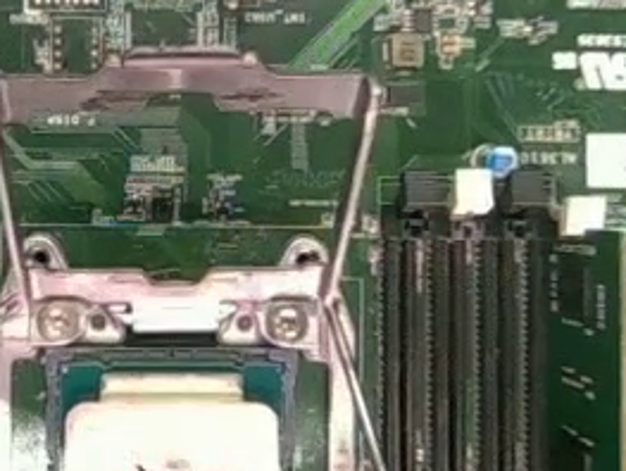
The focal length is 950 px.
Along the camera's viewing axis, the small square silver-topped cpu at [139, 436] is 18.6 cm out.
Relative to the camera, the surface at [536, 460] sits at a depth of 20.7 cm.
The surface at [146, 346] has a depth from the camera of 19.3 cm.
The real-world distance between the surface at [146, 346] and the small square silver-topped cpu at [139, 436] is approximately 1.8 cm.
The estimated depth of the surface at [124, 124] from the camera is 19.4 cm.
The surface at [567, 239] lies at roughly 19.7 cm from the camera.
